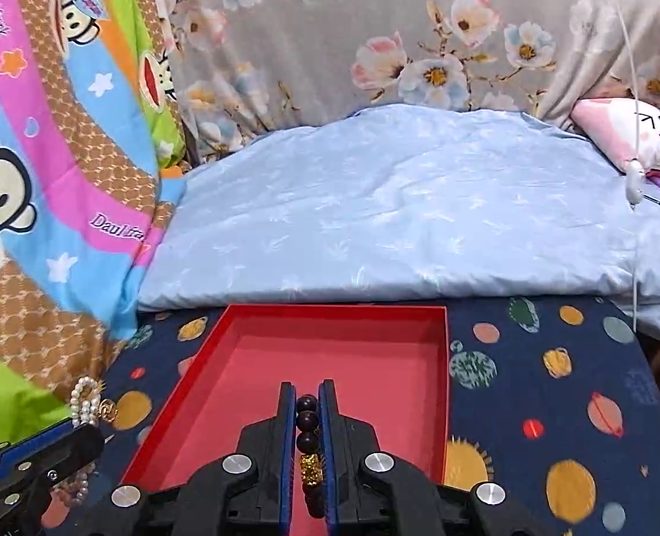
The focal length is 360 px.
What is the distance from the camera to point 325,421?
9.4 cm

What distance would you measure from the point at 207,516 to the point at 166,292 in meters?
0.463

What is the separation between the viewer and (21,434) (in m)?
0.272

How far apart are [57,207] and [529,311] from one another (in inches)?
29.25

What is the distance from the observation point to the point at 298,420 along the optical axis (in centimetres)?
10.9

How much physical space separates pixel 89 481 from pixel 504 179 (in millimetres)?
815

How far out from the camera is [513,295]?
1.309ft

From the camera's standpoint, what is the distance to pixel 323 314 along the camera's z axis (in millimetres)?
373

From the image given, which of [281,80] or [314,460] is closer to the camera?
[314,460]

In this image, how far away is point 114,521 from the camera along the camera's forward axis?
0.049 m

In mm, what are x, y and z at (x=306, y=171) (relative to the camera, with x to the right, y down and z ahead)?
(-53, -222, 809)

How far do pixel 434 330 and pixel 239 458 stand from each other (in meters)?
0.307

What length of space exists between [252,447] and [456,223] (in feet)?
1.606

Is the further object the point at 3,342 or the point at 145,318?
the point at 145,318

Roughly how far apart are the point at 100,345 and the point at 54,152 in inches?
15.82

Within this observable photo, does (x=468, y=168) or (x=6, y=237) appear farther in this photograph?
(x=468, y=168)

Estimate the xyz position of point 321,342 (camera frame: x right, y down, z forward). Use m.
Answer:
(-0.009, 0.081, 0.389)

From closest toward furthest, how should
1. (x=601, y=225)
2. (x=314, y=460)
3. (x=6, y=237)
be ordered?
(x=314, y=460), (x=6, y=237), (x=601, y=225)

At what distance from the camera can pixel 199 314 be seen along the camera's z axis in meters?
0.472

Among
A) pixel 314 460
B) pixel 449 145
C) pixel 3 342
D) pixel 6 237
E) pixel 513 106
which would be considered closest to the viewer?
pixel 314 460

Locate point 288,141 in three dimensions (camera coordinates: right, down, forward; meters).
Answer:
(-0.118, -0.374, 1.011)

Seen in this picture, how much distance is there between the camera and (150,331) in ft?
1.525

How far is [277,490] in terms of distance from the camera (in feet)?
0.225
